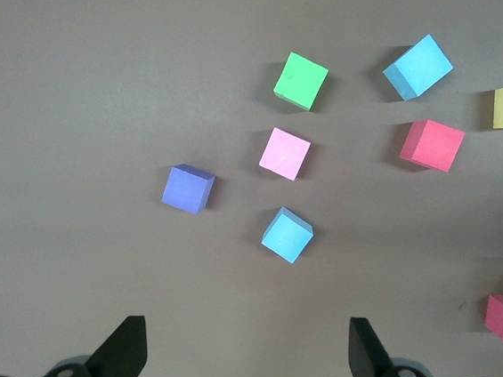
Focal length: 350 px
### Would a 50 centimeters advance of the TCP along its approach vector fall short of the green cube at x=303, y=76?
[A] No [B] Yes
[A] No

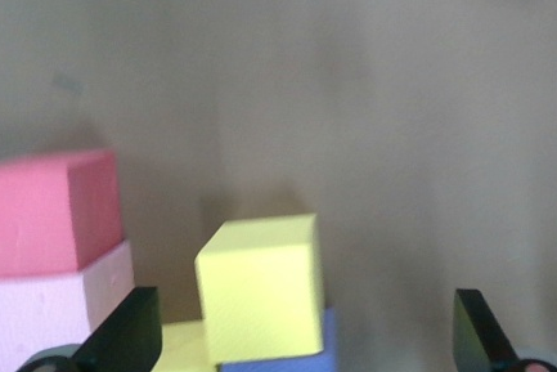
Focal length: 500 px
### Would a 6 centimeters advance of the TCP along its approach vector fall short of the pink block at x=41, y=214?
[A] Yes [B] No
[A] Yes

